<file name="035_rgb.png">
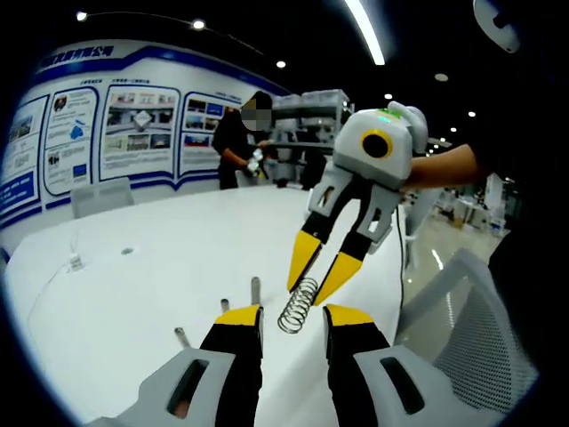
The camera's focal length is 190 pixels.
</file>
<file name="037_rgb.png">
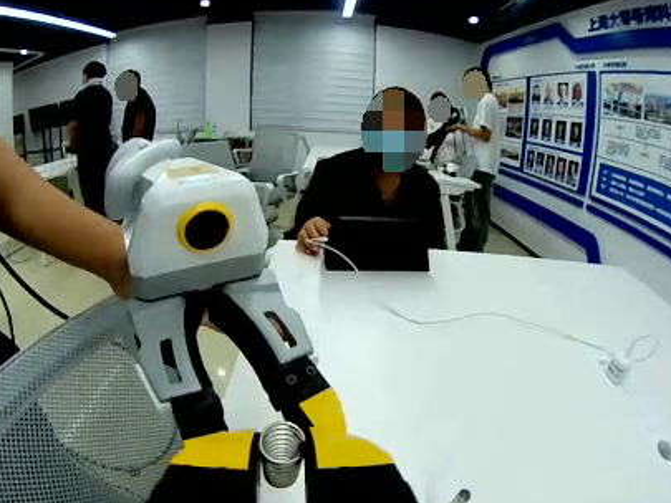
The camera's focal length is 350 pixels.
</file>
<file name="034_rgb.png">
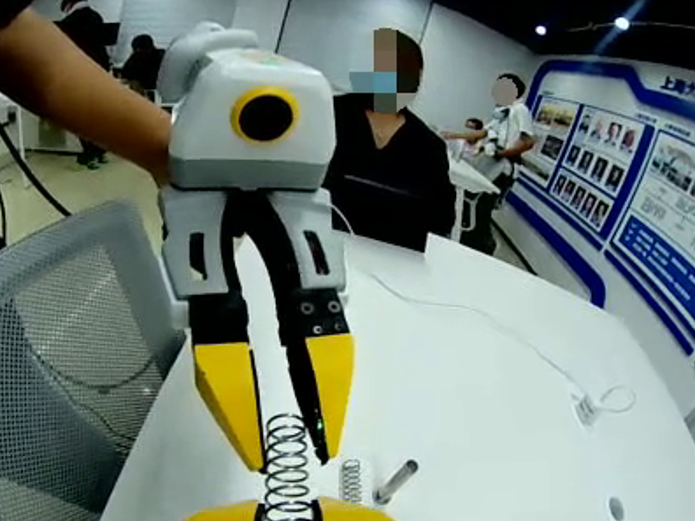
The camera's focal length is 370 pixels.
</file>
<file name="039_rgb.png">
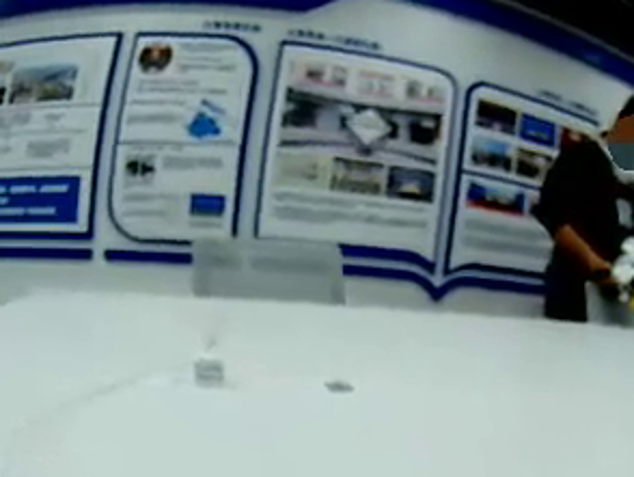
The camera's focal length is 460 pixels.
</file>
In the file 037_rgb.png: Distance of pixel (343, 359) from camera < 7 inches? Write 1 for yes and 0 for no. 0
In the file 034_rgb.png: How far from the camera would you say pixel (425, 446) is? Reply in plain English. The z-distance from the camera to pixel (425, 446) is 13.4 inches.
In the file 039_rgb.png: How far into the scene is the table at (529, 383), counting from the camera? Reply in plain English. The table at (529, 383) sits 25.4 inches from the camera.
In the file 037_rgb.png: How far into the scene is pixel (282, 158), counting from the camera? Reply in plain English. Relative to the camera, pixel (282, 158) sits at a depth of 128.1 inches.
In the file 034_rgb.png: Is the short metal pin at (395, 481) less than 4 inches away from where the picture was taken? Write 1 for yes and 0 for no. 0
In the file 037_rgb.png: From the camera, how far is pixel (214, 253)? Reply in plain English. From the lens, pixel (214, 253) is about 6.7 inches away.
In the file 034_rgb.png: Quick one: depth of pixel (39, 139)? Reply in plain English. The z-distance from the camera to pixel (39, 139) is 110.4 inches.
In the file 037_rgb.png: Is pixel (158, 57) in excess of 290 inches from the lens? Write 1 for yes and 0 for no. 0
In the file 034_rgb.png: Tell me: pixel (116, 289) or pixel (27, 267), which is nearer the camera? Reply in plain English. Of pixel (116, 289) and pixel (27, 267), the lower depth value goes to pixel (27, 267).
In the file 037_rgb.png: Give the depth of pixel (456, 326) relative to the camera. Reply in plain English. The camera sees pixel (456, 326) at a depth of 21.4 inches.
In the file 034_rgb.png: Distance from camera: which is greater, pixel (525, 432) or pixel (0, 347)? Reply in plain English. Between pixel (0, 347) and pixel (525, 432), the one that lies farther from the camera is pixel (525, 432).
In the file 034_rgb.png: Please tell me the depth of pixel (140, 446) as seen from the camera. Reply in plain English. Relative to the camera, pixel (140, 446) sits at a depth of 9.4 inches.
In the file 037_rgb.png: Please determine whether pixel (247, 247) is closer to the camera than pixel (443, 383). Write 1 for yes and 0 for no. 1
